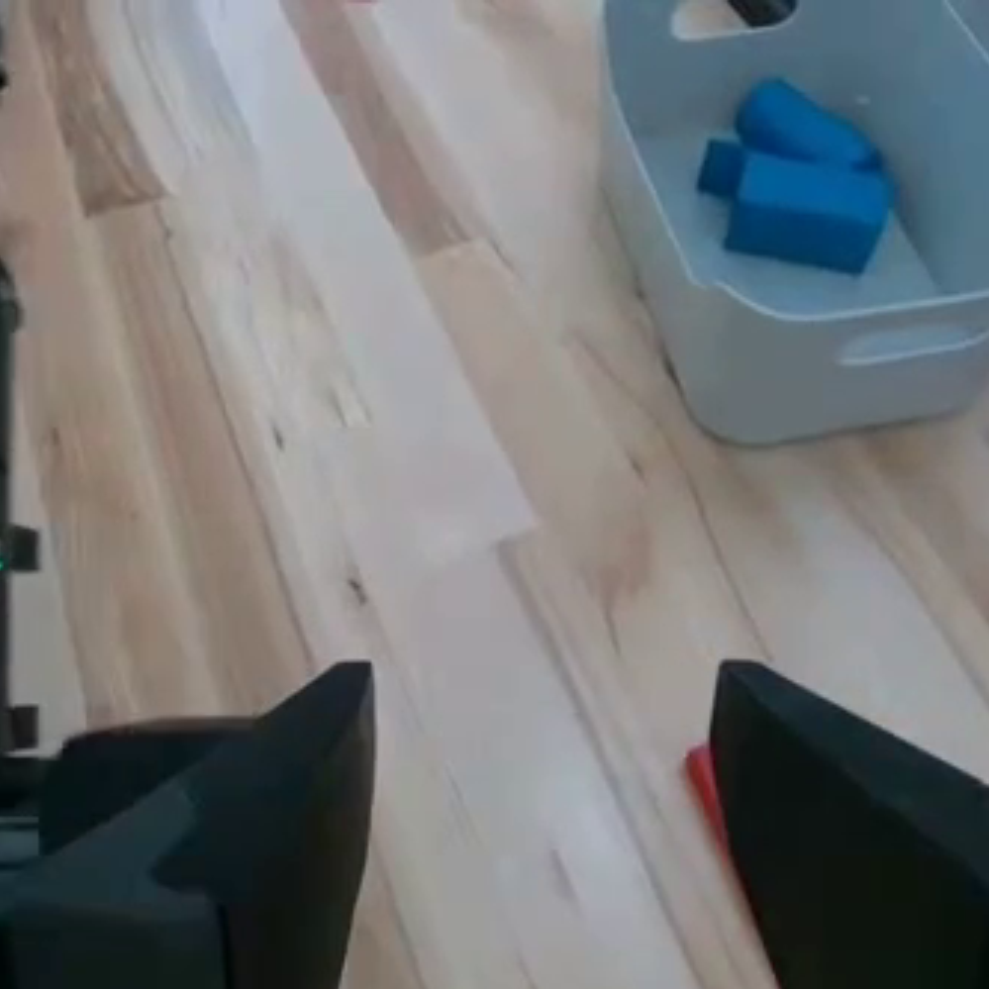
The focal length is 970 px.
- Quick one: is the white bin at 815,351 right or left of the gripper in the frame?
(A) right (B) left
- (A)
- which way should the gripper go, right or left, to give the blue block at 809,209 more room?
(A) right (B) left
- (B)
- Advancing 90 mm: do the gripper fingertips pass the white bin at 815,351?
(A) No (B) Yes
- (A)
